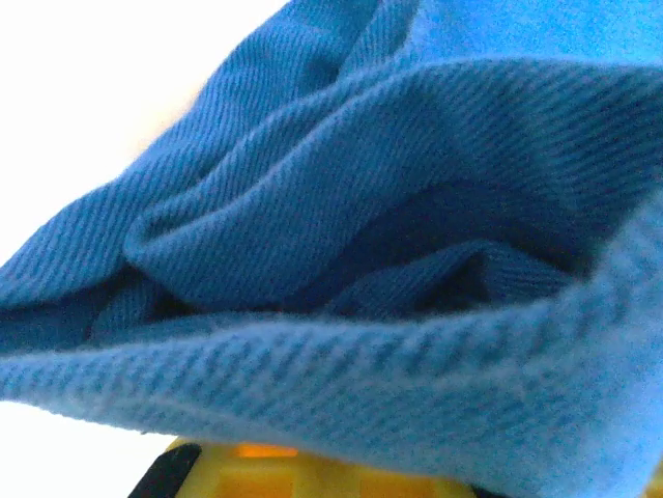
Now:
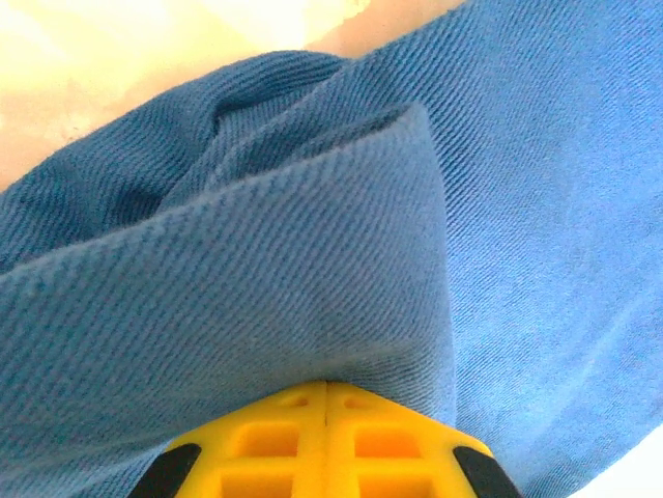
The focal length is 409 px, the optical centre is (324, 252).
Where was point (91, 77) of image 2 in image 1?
out of view
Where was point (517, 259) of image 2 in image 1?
out of view
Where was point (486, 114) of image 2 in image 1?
out of view
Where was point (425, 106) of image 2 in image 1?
out of view
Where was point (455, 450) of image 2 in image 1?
on the gripper
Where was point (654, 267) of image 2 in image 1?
out of view
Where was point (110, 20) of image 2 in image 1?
out of view
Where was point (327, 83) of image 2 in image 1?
out of view
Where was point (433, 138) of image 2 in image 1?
out of view
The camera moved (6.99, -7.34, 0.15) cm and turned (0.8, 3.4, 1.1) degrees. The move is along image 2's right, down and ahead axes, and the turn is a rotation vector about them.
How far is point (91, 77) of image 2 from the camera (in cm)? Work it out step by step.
Match in image 1: out of view, so can't triangulate
Depth by eye ≈ 8.5 cm
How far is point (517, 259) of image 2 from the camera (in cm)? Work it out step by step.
Match in image 1: out of view, so can't triangulate
Depth by eye ≈ 12.5 cm
